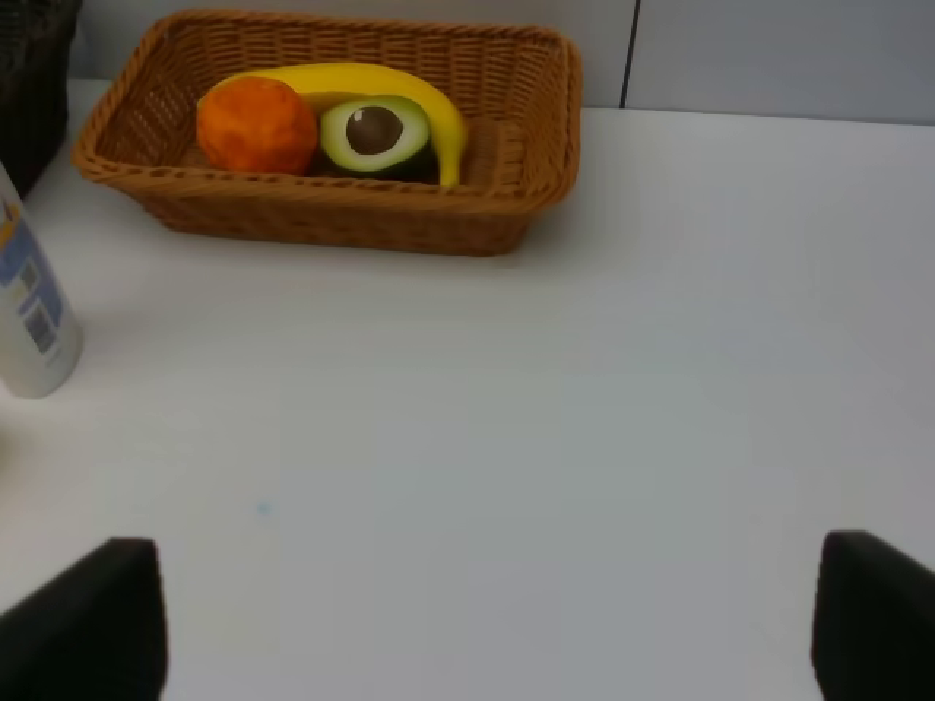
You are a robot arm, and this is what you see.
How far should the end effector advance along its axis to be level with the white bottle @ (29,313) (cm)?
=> 32.8
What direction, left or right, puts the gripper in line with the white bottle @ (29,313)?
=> left
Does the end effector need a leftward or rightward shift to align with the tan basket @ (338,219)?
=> left
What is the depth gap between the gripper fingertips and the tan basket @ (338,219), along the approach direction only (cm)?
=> 42.4
